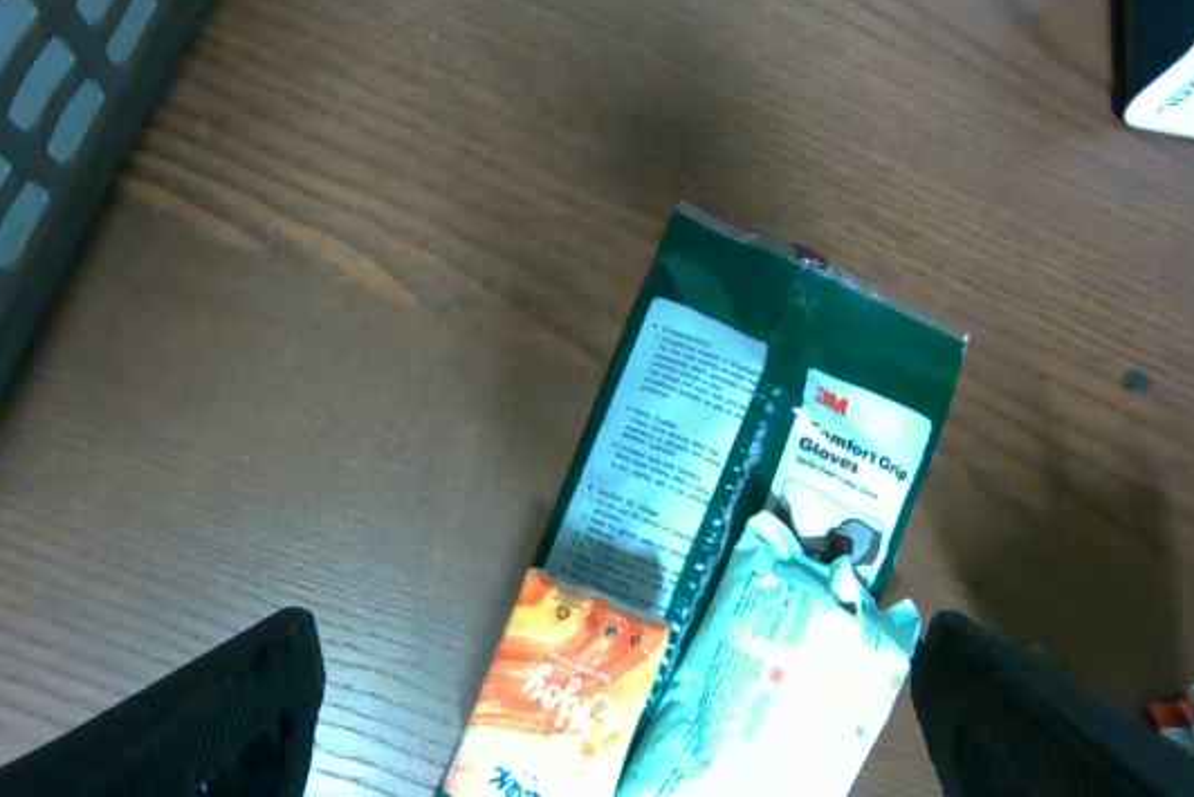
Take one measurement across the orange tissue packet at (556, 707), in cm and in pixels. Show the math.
True size ≈ 5.0 cm
Edge pixels: (484, 679), (631, 737)
Size in the image = √((631 − 484)² + (737 − 679)²) = 158 px
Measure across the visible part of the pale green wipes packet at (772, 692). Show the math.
True size ≈ 7.3 cm
Edge pixels: (687, 650), (874, 742)
Size in the image = √((874 − 687)² + (742 − 650)²) = 208 px
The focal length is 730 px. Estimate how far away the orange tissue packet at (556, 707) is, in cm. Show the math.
Depth = focal length × true size / size in the image = 730 × 5.0 / 158 = 23.1 cm
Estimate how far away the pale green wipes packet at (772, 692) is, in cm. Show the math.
Depth = focal length × true size / size in the image = 730 × 7.3 / 208 = 25.6 cm
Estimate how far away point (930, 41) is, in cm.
34.0
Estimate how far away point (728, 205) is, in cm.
31.0
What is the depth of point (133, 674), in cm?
24.8
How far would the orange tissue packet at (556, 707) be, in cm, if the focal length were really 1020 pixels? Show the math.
Depth = focal length × true size / size in the image = 1020 × 5.0 / 158 = 32.3 cm
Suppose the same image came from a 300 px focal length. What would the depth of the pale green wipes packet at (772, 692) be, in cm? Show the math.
Depth = focal length × true size / size in the image = 300 × 7.3 / 208 = 10.5 cm
